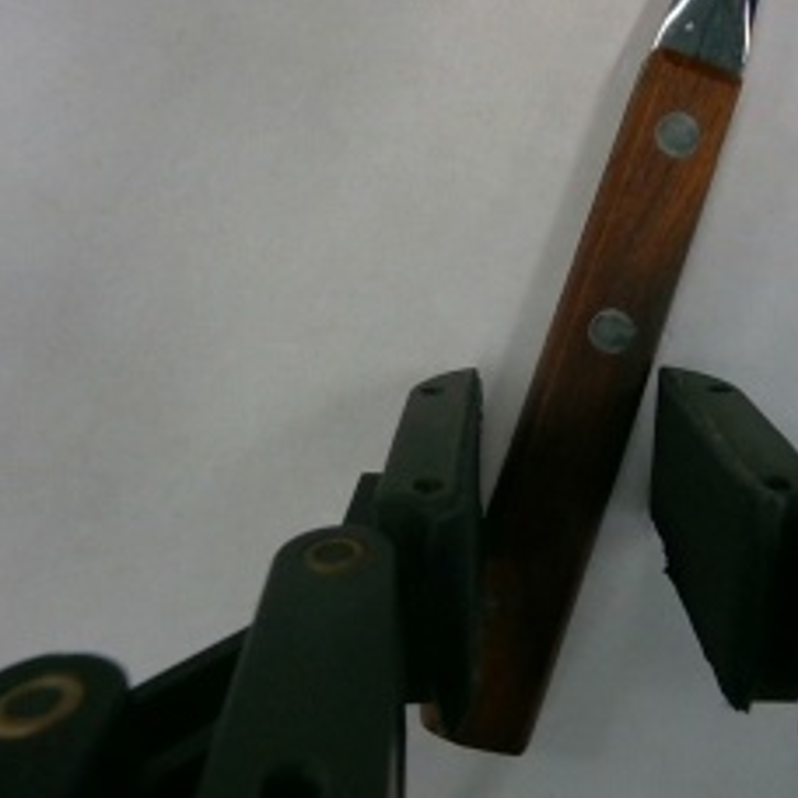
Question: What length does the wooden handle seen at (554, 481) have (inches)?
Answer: 3.6 inches.

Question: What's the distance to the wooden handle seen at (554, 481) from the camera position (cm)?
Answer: 9.5 centimeters.

